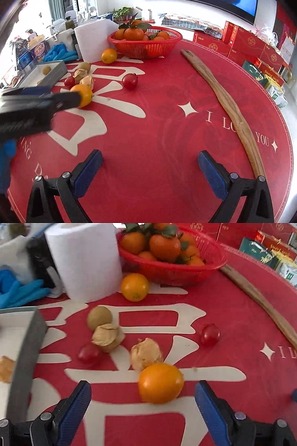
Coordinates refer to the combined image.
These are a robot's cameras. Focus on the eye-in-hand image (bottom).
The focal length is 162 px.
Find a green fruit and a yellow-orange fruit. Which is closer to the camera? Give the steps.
Green fruit: at (99, 318), depth ≈ 15.8 cm
Yellow-orange fruit: at (161, 383), depth ≈ 11.7 cm
Compare the depths: 11.7 < 15.8
Closer to the camera: yellow-orange fruit
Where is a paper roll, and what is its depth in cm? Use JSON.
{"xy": [85, 257], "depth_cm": 14.8}
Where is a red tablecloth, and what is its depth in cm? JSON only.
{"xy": [239, 308], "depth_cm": 20.2}
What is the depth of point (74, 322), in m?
0.181
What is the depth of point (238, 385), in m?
0.143
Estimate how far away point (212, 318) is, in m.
0.189
